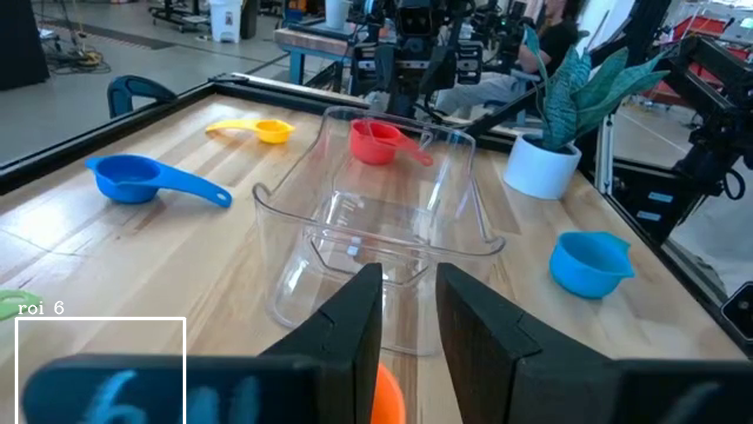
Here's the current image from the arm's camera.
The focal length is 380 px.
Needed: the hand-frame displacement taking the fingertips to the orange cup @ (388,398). Travel 0.005 m to the left, 0.109 m down and 0.064 m forward.
